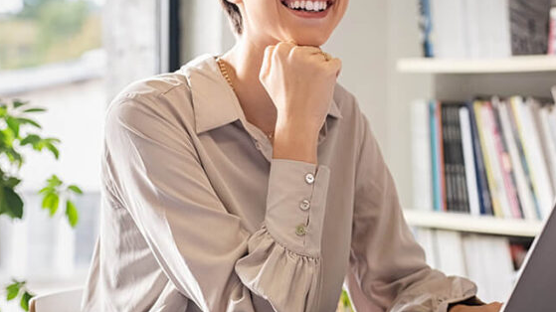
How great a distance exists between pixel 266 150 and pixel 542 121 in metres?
1.29

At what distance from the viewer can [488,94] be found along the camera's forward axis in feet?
9.70

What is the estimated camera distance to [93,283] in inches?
62.5

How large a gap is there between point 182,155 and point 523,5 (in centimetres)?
160

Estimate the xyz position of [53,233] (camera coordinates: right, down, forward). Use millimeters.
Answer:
(-562, 193, 2686)

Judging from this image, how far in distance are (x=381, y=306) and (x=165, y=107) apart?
1.57 ft

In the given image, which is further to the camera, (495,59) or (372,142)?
(495,59)

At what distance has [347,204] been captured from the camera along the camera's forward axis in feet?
5.30

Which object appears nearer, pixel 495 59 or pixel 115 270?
pixel 115 270

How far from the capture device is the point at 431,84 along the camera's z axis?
2954 mm

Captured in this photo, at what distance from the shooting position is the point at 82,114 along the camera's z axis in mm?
2733

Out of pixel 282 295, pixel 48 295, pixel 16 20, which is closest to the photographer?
pixel 282 295

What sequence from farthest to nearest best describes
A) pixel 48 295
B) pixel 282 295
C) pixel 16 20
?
pixel 16 20 > pixel 48 295 > pixel 282 295

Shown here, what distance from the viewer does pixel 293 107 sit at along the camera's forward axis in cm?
145

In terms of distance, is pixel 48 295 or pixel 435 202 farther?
pixel 435 202

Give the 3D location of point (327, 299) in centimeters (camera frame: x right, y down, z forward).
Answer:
(7, 21, 157)

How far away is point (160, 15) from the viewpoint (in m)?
2.88

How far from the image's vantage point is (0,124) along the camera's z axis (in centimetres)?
239

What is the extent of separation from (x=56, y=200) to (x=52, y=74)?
538 millimetres

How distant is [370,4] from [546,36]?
506 mm

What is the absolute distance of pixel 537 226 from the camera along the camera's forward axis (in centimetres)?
257

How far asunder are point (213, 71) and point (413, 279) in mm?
433

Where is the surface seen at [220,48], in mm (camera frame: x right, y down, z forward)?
(-149, -280, 2752)
